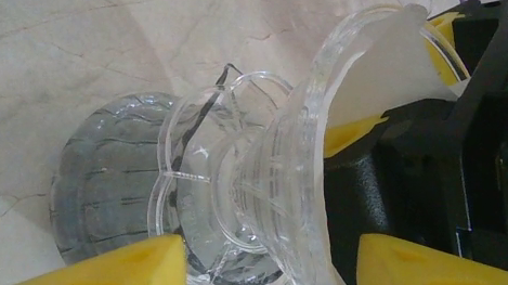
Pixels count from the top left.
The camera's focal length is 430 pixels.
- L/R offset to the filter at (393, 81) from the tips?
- right: 1.4 inches
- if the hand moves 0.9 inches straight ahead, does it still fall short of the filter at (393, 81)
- yes
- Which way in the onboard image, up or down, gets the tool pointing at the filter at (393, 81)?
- up
